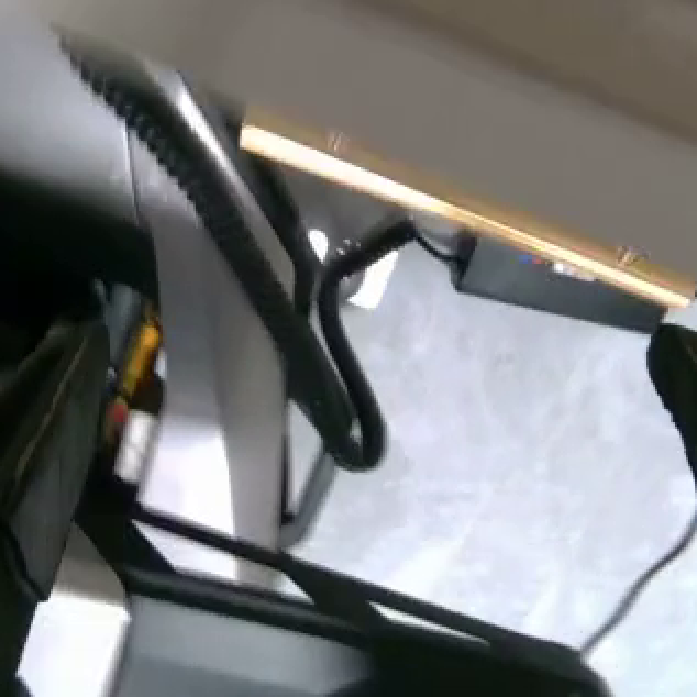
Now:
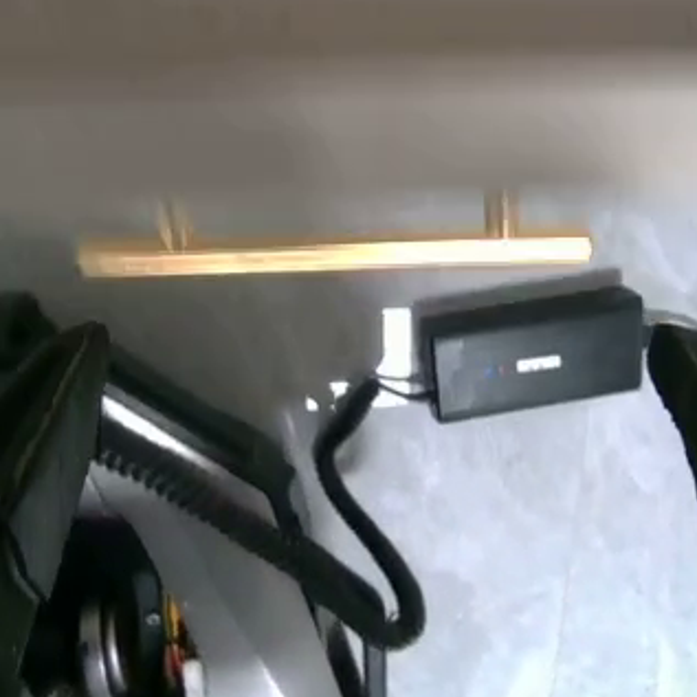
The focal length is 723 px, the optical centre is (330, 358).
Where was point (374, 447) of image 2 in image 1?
[380, 292]
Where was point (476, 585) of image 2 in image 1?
[414, 464]
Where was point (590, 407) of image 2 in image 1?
[596, 336]
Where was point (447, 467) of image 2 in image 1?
[439, 341]
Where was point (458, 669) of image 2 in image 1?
[364, 534]
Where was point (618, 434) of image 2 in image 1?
[608, 373]
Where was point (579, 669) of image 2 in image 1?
[470, 574]
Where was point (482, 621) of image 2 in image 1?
[405, 498]
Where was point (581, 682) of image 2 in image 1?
[466, 586]
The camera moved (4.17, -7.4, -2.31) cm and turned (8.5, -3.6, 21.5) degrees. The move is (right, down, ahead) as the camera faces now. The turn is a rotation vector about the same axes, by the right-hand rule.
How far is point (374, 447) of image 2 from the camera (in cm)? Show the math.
Match in image 1: (380, 292)
Lens distortion: small
With the camera's turn undone = (380, 292) rotated by (-8.5, 3.6, -21.5) degrees = (417, 375)
Shift in y = 375 − 447 = -72 px
Pixels from centre = 375 − 358 = 17 px
Depth = (focal length × move down − pixels from centre × move ahead) ÷ shift = (723 × (-7.4) − 17 × (-2.31)) ÷ (-72) = (-5350.2 − (-39.27)) ÷ (-72) = -5310.93 ÷ (-72) = 73.8 cm
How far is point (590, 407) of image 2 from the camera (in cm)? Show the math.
Match in image 1: (596, 336)
Lens distortion: small
With the camera's turn undone = (596, 336) rotated by (-8.5, 3.6, -21.5) degrees = (639, 335)
Shift in y = 335 − 407 = -72 px
Pixels from centre = 335 − 358 = -23 px
Depth = (focal length × move down − pixels from centre × move ahead) ÷ shift = (723 × (-7.4) − (-23) × (-2.31)) ÷ (-72) = (-5350.2 − 53.13) ÷ (-72) = -5403.33 ÷ (-72) = 75.0 cm
